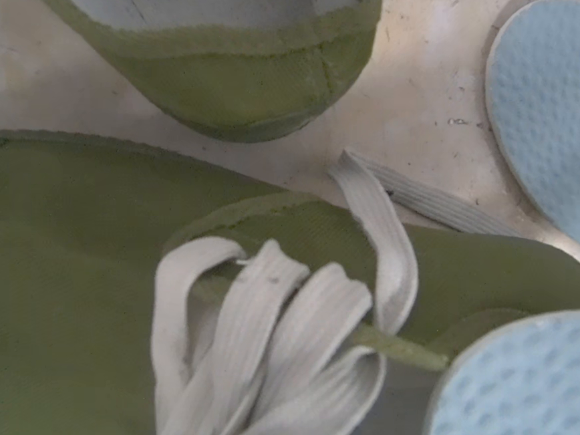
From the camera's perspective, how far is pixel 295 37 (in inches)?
4.12

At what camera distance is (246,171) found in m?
0.17

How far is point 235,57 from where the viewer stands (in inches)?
4.04

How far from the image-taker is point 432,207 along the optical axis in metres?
0.18

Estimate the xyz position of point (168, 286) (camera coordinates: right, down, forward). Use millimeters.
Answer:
(-25, 13, 92)

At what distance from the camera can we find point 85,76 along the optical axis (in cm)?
14.6

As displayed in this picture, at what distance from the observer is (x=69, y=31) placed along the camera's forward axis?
14.1 centimetres

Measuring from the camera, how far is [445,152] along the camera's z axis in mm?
183

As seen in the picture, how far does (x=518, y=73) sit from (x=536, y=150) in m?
0.03

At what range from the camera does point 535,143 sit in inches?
7.44

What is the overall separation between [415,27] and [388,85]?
0.02 metres

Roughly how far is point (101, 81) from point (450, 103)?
0.13 m

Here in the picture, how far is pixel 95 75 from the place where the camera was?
0.480ft

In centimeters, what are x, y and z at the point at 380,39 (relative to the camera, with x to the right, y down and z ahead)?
(3.4, -6.3, 16.7)

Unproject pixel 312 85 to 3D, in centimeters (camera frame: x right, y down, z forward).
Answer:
(0.6, -3.1, 11.3)

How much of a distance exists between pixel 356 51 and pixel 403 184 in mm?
77

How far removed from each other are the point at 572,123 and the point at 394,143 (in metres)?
0.08

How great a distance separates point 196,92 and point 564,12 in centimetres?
15.9
